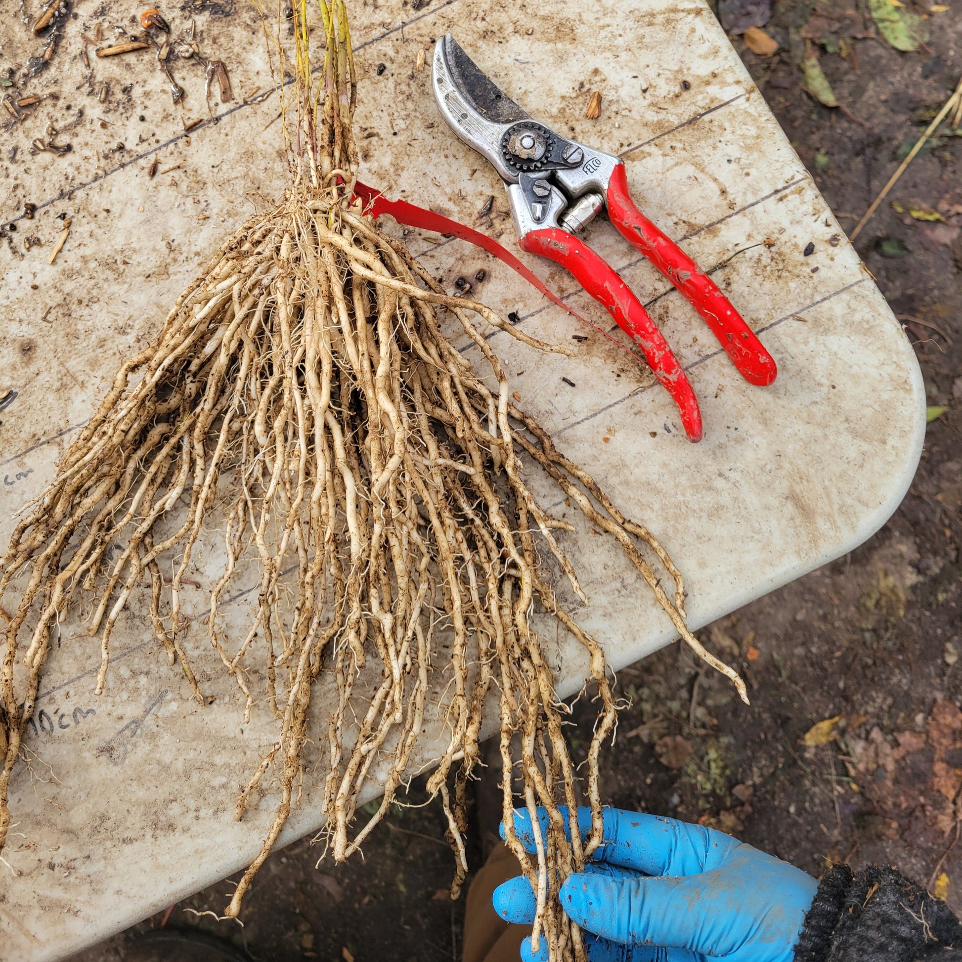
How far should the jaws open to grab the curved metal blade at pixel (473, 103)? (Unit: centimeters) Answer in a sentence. The physical width of the curved metal blade at pixel (473, 103) comes out to 2.8 cm.
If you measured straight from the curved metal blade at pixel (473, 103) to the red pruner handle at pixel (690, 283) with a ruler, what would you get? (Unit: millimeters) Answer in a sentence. The Euclidean distance from the curved metal blade at pixel (473, 103) to the red pruner handle at pixel (690, 283) measures 131 mm.
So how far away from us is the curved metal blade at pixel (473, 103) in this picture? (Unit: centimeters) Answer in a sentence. The curved metal blade at pixel (473, 103) lies at roughly 46.2 cm from the camera.
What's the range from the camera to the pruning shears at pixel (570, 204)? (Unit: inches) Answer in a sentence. From where the picture was taken, the pruning shears at pixel (570, 204) is about 18.1 in away.
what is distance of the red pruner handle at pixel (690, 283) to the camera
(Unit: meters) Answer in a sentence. In camera coordinates, the red pruner handle at pixel (690, 283) has a depth of 0.441 m.
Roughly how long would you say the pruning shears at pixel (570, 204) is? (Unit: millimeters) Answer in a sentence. The overall length of the pruning shears at pixel (570, 204) works out to 209 mm.
